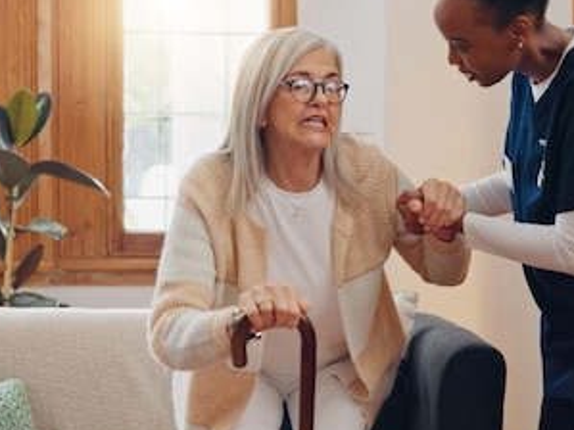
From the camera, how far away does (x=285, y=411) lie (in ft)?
9.09

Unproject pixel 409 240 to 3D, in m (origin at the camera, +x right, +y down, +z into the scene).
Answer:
(0.24, 0.05, 2.57)

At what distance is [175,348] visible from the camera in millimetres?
2235

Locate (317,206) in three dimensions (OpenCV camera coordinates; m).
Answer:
(0.06, -0.02, 2.51)

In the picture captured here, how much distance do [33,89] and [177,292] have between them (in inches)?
90.7

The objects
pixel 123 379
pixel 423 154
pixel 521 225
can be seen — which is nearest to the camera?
pixel 521 225

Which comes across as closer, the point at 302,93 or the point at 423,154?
the point at 302,93

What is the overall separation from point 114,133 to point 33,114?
1.54ft

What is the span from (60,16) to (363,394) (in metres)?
2.37

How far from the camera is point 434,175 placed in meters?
3.85

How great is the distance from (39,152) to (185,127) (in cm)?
51

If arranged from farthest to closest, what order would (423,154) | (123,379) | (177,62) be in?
(177,62) → (423,154) → (123,379)

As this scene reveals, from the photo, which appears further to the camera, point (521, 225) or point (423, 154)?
point (423, 154)

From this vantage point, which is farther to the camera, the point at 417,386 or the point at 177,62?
the point at 177,62

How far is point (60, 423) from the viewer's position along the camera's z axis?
9.74 ft

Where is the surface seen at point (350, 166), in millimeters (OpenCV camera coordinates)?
(126, -97, 2571)

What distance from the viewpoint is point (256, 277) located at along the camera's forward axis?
242 centimetres

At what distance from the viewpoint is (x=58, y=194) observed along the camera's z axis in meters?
4.50

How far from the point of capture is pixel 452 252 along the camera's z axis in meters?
2.49

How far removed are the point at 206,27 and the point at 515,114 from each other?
241 centimetres

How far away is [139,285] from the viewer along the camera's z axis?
4515 mm

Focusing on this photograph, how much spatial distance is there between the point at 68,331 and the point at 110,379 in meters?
0.16

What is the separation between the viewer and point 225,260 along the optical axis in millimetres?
2432
